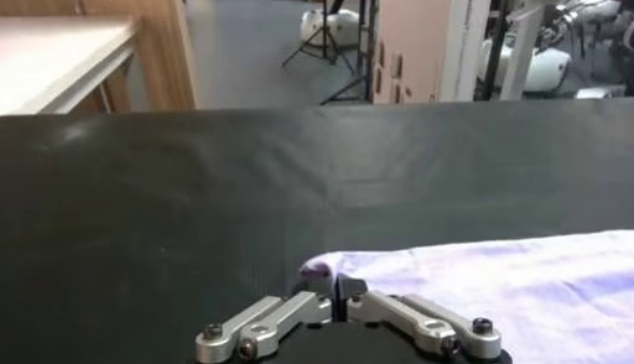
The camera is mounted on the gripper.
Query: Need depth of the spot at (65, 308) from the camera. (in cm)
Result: 27.4 centimeters
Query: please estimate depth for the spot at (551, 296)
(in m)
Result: 0.280 meters
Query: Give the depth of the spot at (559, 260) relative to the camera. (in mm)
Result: 291 millimeters
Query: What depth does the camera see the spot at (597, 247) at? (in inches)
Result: 11.8 inches
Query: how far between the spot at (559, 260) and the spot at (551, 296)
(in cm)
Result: 2.8 centimeters
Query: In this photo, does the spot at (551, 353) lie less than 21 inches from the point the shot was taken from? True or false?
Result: true
